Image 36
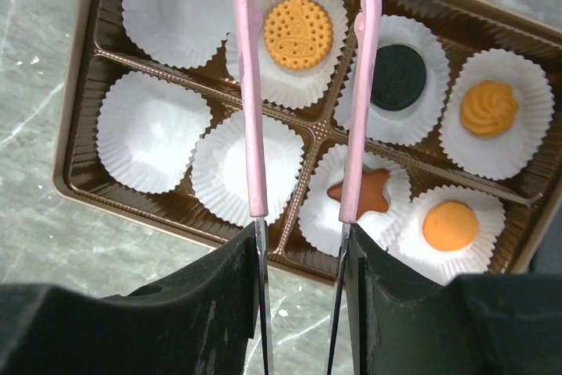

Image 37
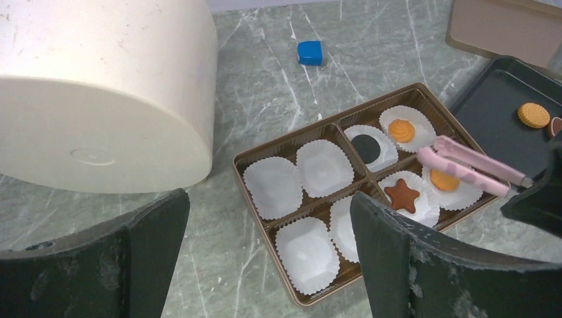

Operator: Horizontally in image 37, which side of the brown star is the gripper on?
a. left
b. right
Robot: a
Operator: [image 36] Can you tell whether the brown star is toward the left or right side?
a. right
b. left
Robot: a
